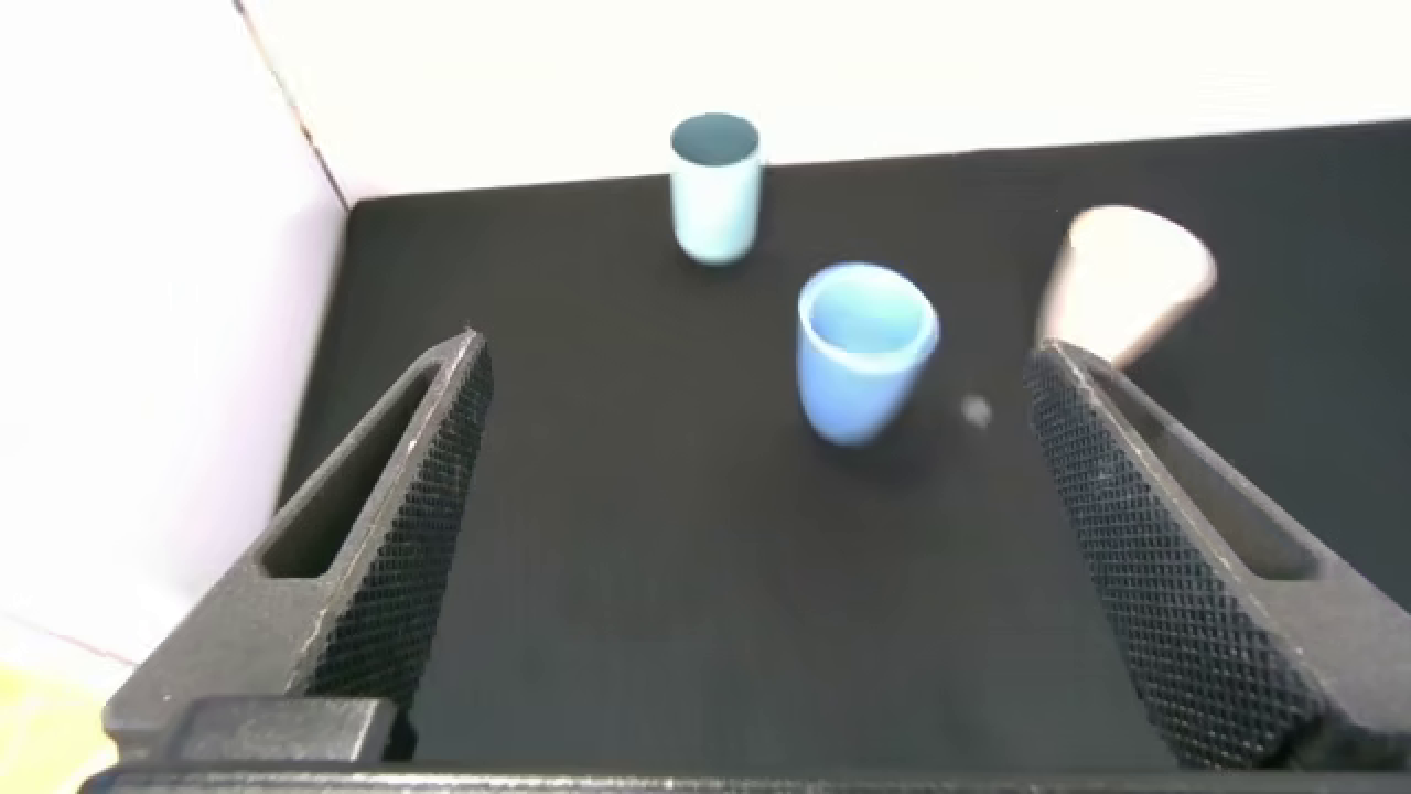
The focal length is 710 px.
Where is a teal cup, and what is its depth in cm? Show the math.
Pixel: (715, 188)
Edges: (716, 113), (716, 265)
Span in pixels = 265 - 113 = 152 px
Real span ≈ 11.5 cm
Distance from the camera = focal length · real span / span in pixels = 710 · 11.5 / 152 = 53.7 cm
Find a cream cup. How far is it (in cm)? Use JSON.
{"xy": [1129, 276], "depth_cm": 42.7}
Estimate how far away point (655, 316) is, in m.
0.555
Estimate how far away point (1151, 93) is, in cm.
64.6
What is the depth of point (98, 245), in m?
0.365
